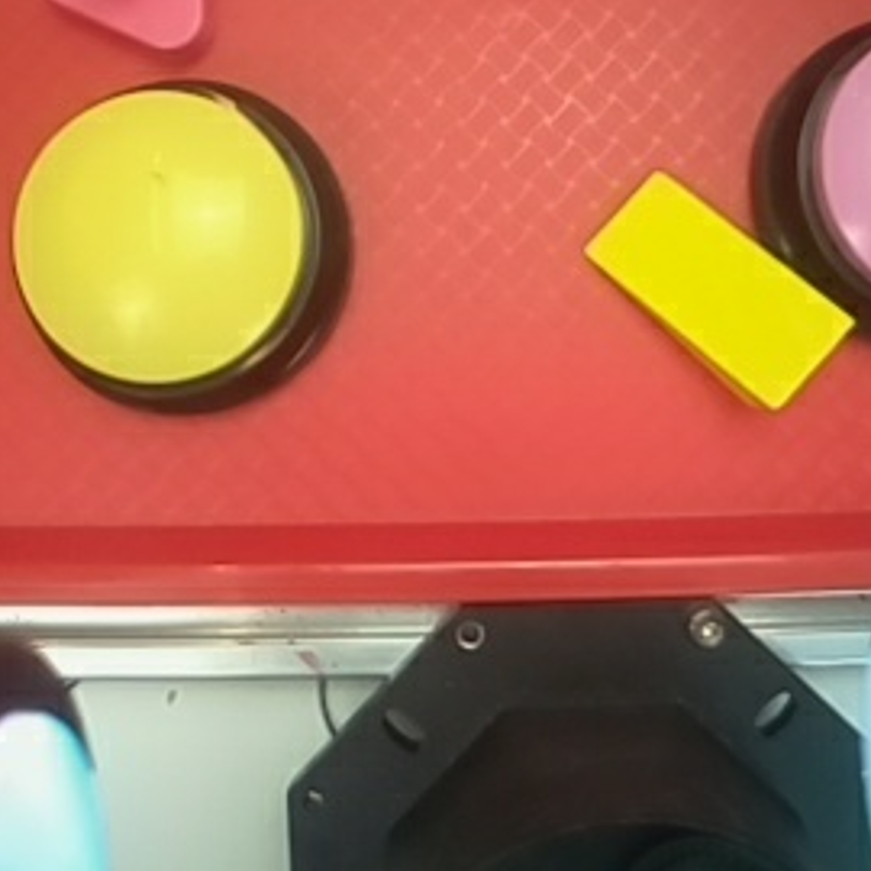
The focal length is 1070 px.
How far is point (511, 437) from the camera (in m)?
0.283
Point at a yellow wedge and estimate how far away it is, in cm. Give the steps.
Location: (717, 288)
Opposite edges: (620, 210), (815, 373)
Size in pixels = √((815 - 620)² + (373 - 210)²) = 254 px
Physical size ≈ 6.5 cm
Distance from the camera = focal length × physical size / size in pixels = 1070 × 6.5 / 254 = 27.4 cm
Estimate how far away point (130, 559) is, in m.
0.270
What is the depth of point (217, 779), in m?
0.279
